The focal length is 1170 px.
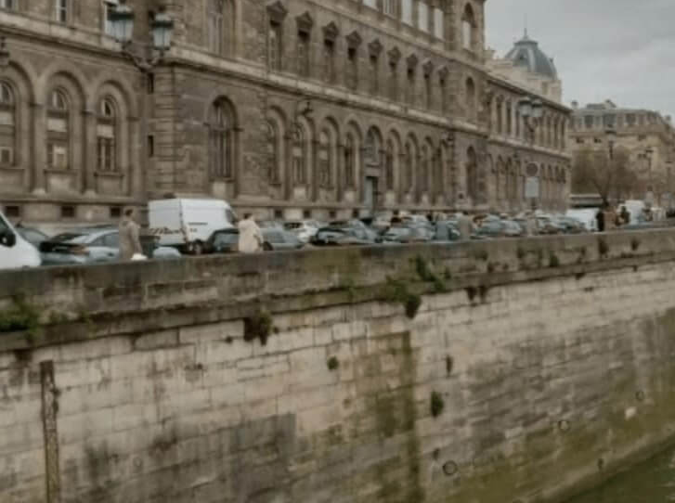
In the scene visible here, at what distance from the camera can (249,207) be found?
39958mm

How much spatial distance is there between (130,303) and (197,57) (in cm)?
2502

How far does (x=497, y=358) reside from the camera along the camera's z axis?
70.0ft

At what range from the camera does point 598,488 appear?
932 inches

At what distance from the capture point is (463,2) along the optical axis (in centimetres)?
6235

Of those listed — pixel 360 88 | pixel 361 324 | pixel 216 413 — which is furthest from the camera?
pixel 360 88

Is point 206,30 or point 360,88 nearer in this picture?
point 206,30

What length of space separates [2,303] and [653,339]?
2123cm

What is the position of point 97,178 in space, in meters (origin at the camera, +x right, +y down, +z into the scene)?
(-7.12, -2.16, 34.32)

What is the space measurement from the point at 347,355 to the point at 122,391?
4.90 meters

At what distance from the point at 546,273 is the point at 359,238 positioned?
8.11m

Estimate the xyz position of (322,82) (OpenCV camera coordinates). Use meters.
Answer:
(-0.59, -6.67, 45.90)

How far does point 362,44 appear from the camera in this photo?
1960 inches

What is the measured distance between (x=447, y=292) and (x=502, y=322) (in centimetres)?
235

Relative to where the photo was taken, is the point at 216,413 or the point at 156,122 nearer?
the point at 216,413

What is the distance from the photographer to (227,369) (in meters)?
14.6

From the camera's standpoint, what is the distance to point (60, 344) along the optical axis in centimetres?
1200

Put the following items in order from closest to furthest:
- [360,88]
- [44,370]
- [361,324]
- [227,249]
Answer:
[44,370] < [361,324] < [227,249] < [360,88]

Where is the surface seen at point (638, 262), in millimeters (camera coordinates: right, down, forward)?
(7418, 242, 29577)

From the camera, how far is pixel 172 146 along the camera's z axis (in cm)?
3617

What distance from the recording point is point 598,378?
25.7 m

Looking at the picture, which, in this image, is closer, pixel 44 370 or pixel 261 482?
pixel 44 370

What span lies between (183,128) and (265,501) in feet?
75.8
